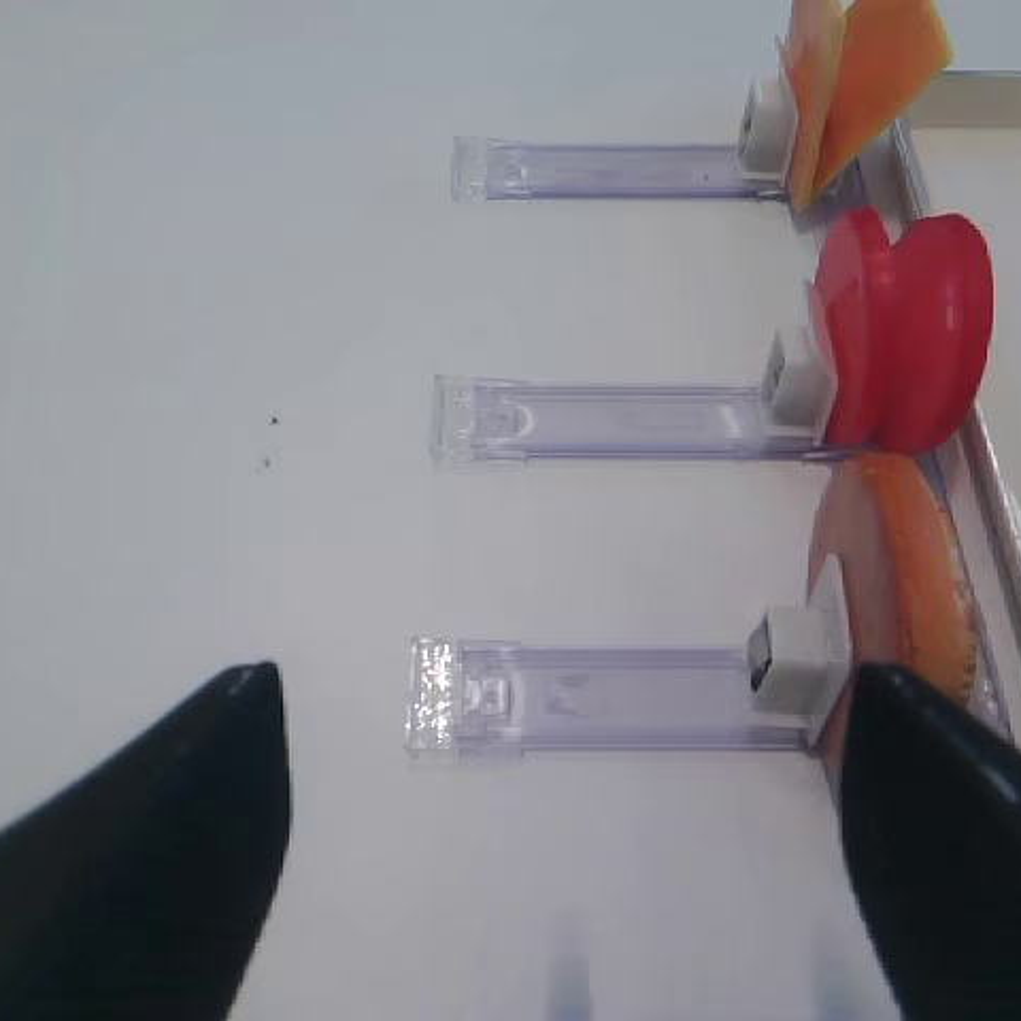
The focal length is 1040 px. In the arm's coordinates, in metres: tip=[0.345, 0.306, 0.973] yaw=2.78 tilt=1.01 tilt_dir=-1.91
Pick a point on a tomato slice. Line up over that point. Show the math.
Tomato slice: at (856, 277)
Spot straight below the gripper: (583, 1012)
Error right in the image ≈ 0.095 m
Error up in the image ≈ 0.203 m
Image right, in the arm's axes = (cos(yaw), sin(yaw)) = (cos(2.78), sin(2.78)) = (-0.935, 0.354)
Image up, in the arm's axes = (-sin(yaw), cos(yaw)) = (-0.354, -0.935)
Move = error right · image right + error up · image up = 0.095 · (-0.935, 0.354) + 0.203 · (-0.354, -0.935) = (-0.161, -0.156) m
New position = tip + move = (0.345, 0.306) + (-0.161, -0.156) = (0.184, 0.150) m
Length of the move = √((-0.161)² + (-0.156)²) = 0.224 m
Already lined up (within 0.02 m)? 0.224 ≥ 0.02, so no
